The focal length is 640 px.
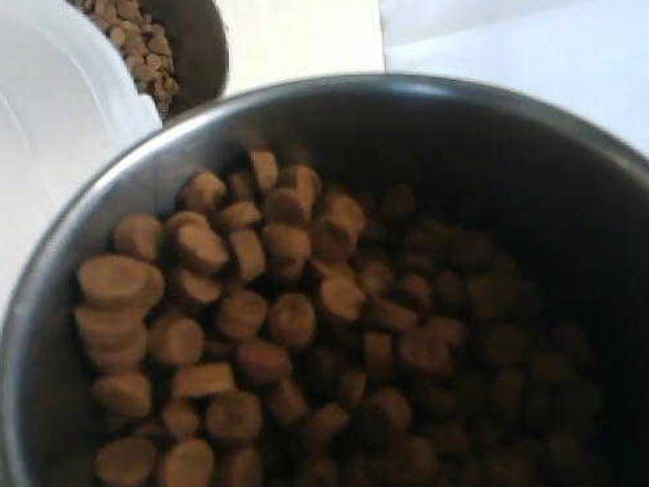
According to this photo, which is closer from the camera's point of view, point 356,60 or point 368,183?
point 368,183

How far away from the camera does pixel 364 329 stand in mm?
97

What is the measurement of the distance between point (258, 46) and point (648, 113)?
0.283 m

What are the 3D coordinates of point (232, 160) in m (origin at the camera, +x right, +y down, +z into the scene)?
(-0.015, -0.014, 0.109)

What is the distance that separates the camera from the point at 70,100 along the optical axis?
0.515ft

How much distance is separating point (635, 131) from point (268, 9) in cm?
28.1

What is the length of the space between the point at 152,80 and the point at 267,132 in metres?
0.228

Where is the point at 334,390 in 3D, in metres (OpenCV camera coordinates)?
(0.001, 0.021, 0.093)

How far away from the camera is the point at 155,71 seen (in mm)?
317

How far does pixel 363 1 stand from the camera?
58.9 centimetres

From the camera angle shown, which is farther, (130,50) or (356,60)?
(356,60)

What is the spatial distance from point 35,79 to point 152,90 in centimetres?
16.3

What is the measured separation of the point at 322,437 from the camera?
79 mm

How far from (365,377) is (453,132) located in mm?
41

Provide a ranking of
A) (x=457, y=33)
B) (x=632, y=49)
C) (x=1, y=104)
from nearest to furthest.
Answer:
(x=1, y=104), (x=632, y=49), (x=457, y=33)

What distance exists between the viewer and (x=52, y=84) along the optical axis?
0.514 ft

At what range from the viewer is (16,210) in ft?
0.556

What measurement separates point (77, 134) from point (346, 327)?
0.317 feet

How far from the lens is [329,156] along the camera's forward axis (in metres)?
0.111

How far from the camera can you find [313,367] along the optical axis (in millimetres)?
95

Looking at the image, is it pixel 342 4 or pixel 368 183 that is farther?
pixel 342 4

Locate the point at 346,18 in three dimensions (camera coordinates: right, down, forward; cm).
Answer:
(1.9, -19.6, 56.0)

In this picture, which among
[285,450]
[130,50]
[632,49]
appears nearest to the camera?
[285,450]
